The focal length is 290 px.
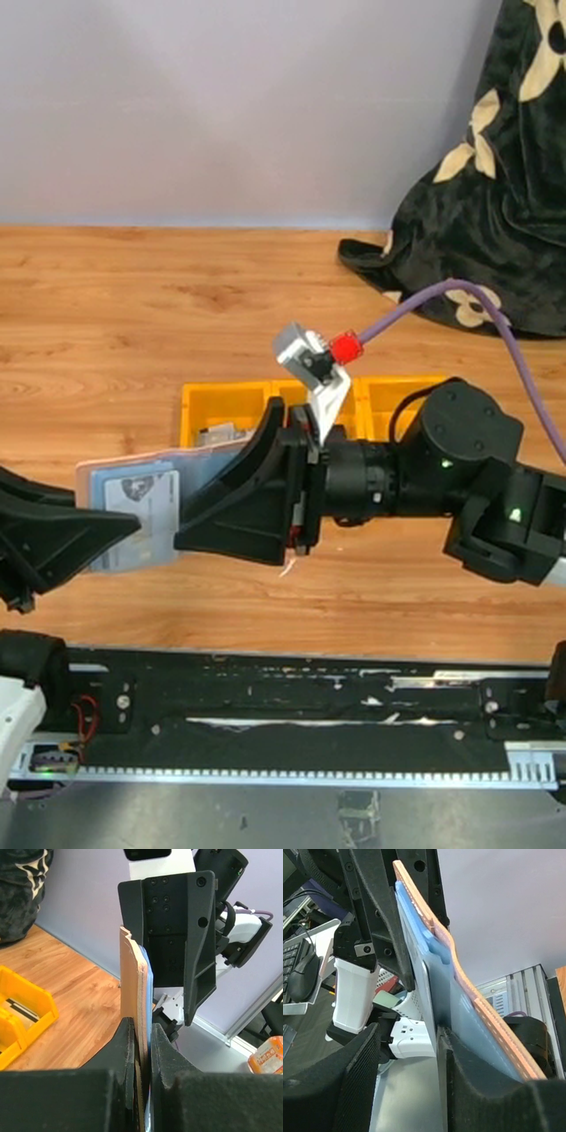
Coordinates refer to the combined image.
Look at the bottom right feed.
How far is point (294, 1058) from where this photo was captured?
313.6 cm

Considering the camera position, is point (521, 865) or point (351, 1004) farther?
point (521, 865)

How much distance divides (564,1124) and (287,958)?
0.67 metres

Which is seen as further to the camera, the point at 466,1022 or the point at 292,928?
the point at 292,928

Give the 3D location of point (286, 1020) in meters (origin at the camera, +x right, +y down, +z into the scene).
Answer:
(-2.013, 0.436, 4.162)

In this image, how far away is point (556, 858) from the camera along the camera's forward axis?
0.55 meters

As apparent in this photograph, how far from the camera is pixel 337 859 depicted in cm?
27.1

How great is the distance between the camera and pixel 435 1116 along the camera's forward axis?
0.60 meters

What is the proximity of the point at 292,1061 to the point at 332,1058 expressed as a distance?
3398 millimetres

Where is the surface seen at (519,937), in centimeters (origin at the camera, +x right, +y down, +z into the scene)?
(22.5, -12.6, 68.3)

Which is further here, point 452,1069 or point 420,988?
point 420,988

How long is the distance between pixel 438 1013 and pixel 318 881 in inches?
9.05

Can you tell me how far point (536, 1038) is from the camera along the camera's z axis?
1.436ft

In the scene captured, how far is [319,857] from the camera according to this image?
0.27 meters

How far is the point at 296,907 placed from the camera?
425.6 cm

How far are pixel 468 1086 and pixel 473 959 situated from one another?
695mm

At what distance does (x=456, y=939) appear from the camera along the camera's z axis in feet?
2.34
